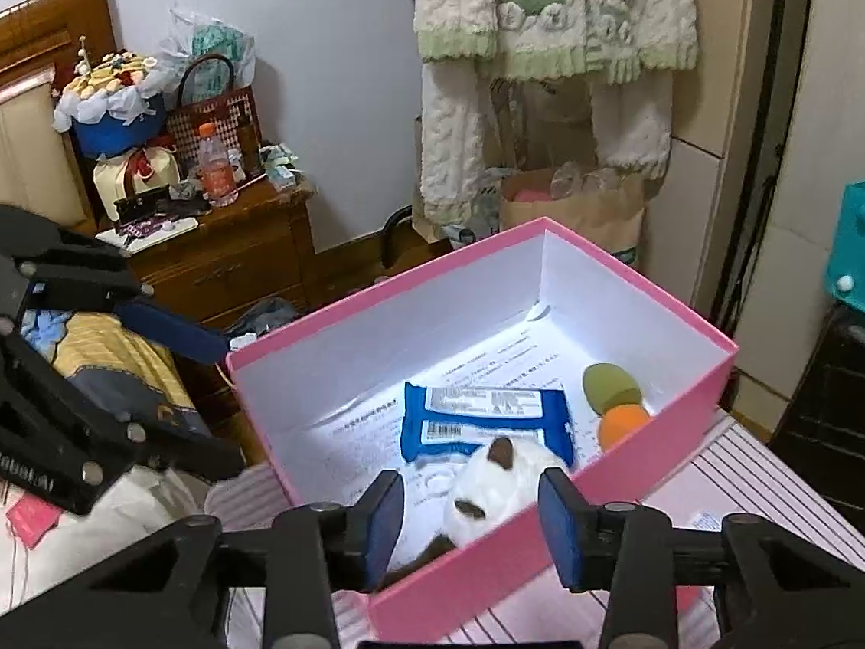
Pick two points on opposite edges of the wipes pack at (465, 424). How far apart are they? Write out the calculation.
Actual size ≈ 12.3 cm
Endpoints: (403, 422), (570, 428)
Size in the image = √((570 - 403)² + (428 - 422)²) = 167 px
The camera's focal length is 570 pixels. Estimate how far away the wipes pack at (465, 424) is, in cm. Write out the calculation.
Depth = focal length × actual size / size in the image = 570 × 12.3 / 167 = 42.0 cm
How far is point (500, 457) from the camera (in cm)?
32.7
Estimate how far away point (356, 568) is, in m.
0.104
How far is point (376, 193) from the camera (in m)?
1.587
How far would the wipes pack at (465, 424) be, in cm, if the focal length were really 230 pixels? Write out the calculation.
Depth = focal length × actual size / size in the image = 230 × 12.3 / 167 = 16.9 cm
